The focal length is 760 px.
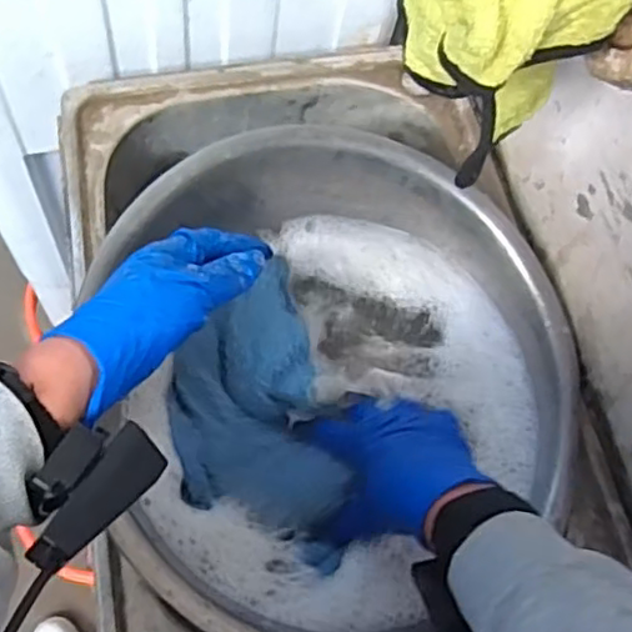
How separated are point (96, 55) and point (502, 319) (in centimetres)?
42.9

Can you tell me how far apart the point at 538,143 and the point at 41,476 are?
18.07 inches

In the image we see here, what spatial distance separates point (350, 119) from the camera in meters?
0.76

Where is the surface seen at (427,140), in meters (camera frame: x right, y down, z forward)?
(0.105, -0.166, 0.722)

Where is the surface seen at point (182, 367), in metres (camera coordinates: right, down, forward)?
(-0.102, 0.039, 0.577)

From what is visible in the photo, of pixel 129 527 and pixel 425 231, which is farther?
pixel 425 231

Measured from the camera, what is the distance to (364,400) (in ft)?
1.93

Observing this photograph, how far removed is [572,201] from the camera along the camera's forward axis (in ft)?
1.90

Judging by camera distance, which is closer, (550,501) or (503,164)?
(550,501)

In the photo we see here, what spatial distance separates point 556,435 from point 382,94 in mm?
349

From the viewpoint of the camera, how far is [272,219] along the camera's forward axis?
0.64 m

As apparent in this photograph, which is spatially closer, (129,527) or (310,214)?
(129,527)

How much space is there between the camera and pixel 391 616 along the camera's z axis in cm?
51.4

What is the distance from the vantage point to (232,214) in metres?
0.62

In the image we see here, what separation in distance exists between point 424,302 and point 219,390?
0.597ft

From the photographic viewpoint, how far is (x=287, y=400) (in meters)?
0.58

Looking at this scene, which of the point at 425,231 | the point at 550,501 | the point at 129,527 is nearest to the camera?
the point at 129,527

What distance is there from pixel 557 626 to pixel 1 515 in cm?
24.5

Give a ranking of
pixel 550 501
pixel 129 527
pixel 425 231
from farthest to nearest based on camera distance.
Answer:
pixel 425 231 → pixel 550 501 → pixel 129 527

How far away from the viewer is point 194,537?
1.713 feet

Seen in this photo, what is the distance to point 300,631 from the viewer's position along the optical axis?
0.49 metres

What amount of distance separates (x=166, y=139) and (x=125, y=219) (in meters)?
0.22

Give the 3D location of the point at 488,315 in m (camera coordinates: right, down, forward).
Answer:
(0.139, -0.001, 0.627)
